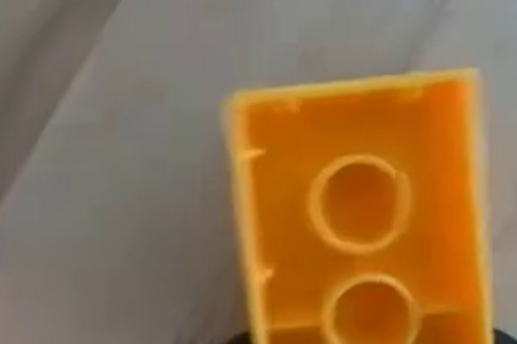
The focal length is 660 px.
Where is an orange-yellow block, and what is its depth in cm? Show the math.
Location: (353, 152)
Opposite edges: (251, 324), (490, 303)
Size in pixels = √((490 - 251)² + (324 - 303)²) = 240 px
Actual size ≈ 3.2 cm
Depth = focal length · actual size / size in pixels = 660 · 3.2 / 240 = 8.8 cm
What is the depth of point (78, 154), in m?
0.10
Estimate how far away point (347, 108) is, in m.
0.09
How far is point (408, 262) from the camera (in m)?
0.09
